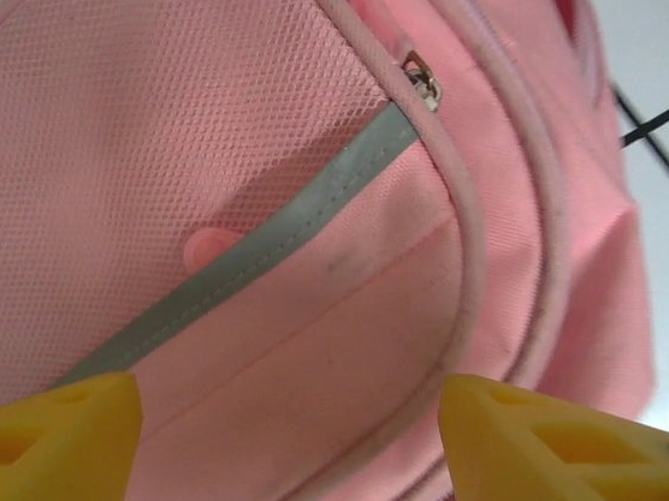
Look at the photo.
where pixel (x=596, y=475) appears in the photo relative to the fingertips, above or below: below
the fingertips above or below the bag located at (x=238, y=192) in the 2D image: below
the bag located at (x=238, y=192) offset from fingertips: left: 12 millimetres, up: 27 millimetres and forward: 38 millimetres
